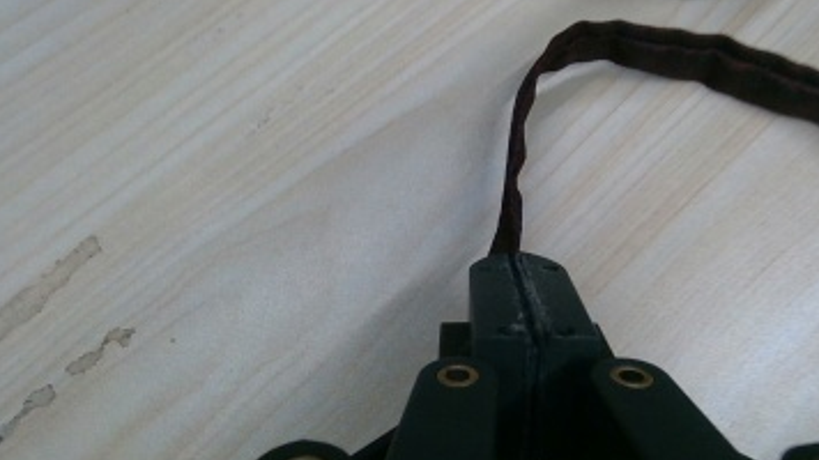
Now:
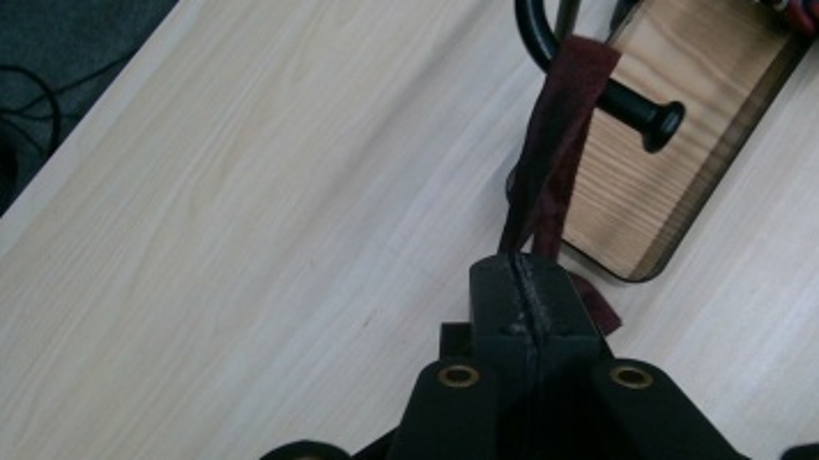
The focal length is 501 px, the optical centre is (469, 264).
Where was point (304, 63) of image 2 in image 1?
out of view
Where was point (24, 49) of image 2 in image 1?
out of view
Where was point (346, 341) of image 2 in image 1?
[104, 16]
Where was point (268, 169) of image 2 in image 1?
out of view
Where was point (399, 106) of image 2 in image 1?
out of view
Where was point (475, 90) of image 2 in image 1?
out of view
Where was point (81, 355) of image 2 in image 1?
out of view
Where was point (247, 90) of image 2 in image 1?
out of view
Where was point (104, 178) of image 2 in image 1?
out of view
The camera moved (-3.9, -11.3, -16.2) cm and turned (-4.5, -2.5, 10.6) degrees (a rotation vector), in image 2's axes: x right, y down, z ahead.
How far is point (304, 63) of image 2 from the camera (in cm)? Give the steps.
Match in image 1: out of view, so can't triangulate
Depth by eye ≈ 33.9 cm
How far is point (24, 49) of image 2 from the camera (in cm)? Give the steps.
Match in image 1: out of view, so can't triangulate
Depth by eye ≈ 113.3 cm
